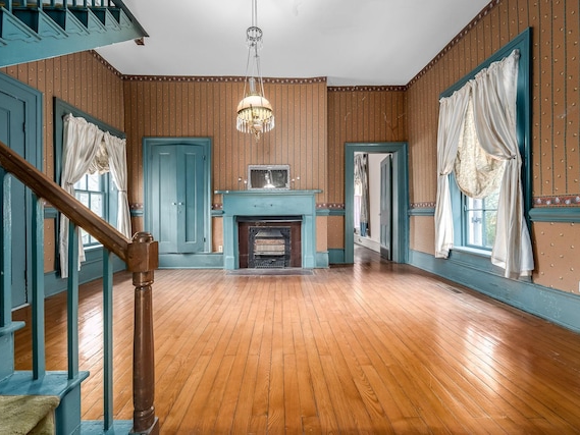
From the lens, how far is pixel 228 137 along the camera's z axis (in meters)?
5.38

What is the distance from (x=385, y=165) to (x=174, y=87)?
436 cm

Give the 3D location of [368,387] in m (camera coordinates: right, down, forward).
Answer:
(0.44, 0.96, 1.69)

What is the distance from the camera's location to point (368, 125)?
5.86 metres

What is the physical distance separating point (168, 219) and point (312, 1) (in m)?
3.93

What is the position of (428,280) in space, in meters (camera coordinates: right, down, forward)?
(1.98, 0.90, 4.30)

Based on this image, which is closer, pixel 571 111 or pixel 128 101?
pixel 571 111

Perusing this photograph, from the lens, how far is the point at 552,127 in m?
2.72

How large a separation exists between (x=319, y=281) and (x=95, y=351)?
2.80 meters

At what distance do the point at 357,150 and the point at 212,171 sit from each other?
2794 millimetres

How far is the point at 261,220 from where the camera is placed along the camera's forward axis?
16.9ft

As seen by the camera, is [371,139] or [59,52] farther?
[371,139]

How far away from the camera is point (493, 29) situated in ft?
11.3

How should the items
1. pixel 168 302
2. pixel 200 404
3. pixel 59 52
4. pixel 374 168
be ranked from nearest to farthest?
pixel 200 404
pixel 59 52
pixel 168 302
pixel 374 168

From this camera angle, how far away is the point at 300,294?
3.59 meters

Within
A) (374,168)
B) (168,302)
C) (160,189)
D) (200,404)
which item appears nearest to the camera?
(200,404)

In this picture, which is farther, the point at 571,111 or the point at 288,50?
the point at 288,50

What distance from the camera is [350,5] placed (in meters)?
3.52

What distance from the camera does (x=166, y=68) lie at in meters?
5.06

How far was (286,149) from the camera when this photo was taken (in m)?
5.37

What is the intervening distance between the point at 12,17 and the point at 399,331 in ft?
11.7

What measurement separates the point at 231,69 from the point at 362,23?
2.29 meters

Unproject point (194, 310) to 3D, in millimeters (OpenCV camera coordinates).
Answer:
(-974, 942, 3046)
